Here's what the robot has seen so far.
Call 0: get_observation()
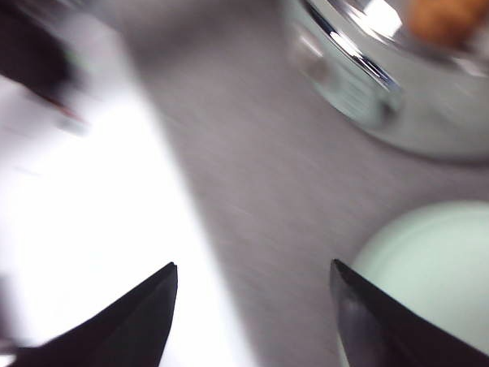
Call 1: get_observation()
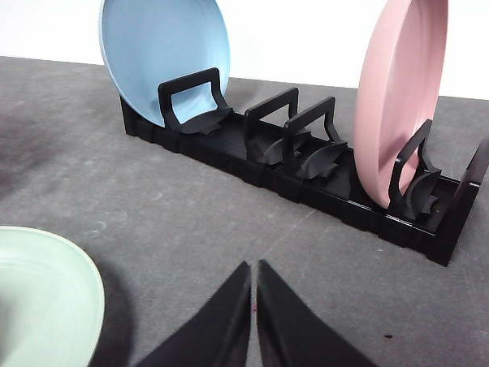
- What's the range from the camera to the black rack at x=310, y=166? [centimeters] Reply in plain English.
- The black rack at x=310, y=166 is at a depth of 38.1 cm.
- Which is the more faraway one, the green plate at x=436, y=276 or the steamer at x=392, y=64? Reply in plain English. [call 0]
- Between the green plate at x=436, y=276 and the steamer at x=392, y=64, the greater distance from the camera belongs to the green plate.
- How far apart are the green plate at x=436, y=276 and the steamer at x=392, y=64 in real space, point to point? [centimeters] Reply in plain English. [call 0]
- A string stretched from the green plate at x=436, y=276 to the steamer at x=392, y=64 would measure 16.7 cm.
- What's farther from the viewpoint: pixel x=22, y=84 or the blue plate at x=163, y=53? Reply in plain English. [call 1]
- Between pixel x=22, y=84 and the blue plate at x=163, y=53, the object deeper in the scene is pixel x=22, y=84.
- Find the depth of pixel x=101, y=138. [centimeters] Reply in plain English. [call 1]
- Pixel x=101, y=138 is at a depth of 48.0 cm.
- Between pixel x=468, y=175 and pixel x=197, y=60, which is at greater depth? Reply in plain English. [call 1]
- For pixel x=468, y=175 versus pixel x=197, y=60, the deeper object is pixel x=197, y=60.
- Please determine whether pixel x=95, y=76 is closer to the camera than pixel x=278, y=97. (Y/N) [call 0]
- N
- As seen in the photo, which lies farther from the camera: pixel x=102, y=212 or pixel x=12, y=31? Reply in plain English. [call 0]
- Of the two, pixel x=102, y=212 and pixel x=12, y=31, the farther is pixel x=102, y=212.
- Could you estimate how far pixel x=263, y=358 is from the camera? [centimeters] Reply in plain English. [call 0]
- The distance from the camera to pixel x=263, y=358 comes out to 30.1 cm.
